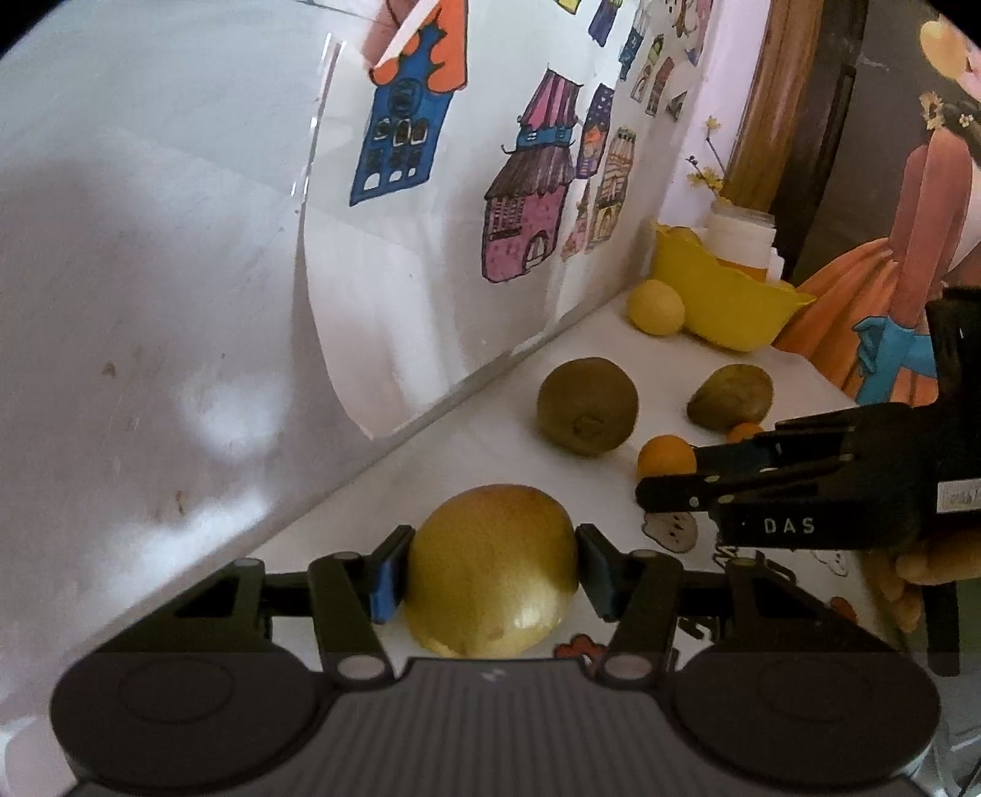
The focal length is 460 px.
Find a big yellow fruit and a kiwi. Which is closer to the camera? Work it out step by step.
Big yellow fruit: pixel (492, 560), depth: about 11.6 cm
Kiwi: pixel (587, 400), depth: about 22.9 cm
Depths: 11.6 < 22.9
Closer: big yellow fruit
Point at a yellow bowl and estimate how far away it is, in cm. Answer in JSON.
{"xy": [740, 314], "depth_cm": 42.3}
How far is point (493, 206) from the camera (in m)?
0.186
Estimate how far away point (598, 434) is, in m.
0.229
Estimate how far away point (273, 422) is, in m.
0.141
